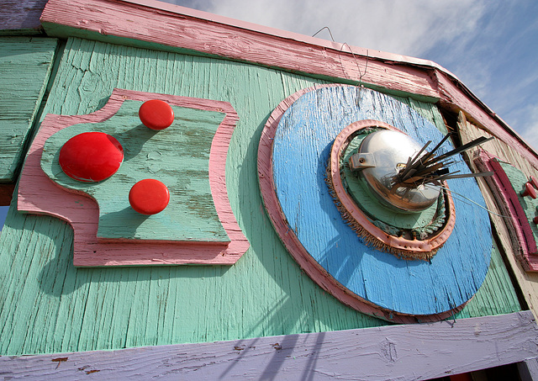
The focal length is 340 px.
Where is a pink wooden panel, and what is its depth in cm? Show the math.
Position in the image: (87, 209)
Edge pixels: (20, 183), (230, 207)
Apparent size = sqrt((230 - 20)^2 + (207 - 183)^2) = 211 px
Real size: about 42.3 cm
Depth = focal length * real size / apparent size = 340 * 42.3 / 211 = 68.2 cm
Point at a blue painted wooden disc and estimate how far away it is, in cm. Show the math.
Position in the image: (343, 240)
Edge pixels: (287, 109), (461, 304)
Apparent size = sqrt((461 - 287)^2 + (304 - 109)^2) = 261 px
Real size: about 65.2 cm
Depth = focal length * real size / apparent size = 340 * 65.2 / 261 = 84.9 cm
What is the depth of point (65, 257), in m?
0.66
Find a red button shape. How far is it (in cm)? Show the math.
Position in the image: (91, 156)
Edge pixels: (59, 161), (123, 152)
Apparent size = sqrt((123 - 59)^2 + (161 - 152)^2) = 65 px
Real size: about 12.8 cm
Depth = focal length * real size / apparent size = 340 * 12.8 / 65 = 67.0 cm
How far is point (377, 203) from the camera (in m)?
0.90
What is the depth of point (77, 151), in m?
0.68
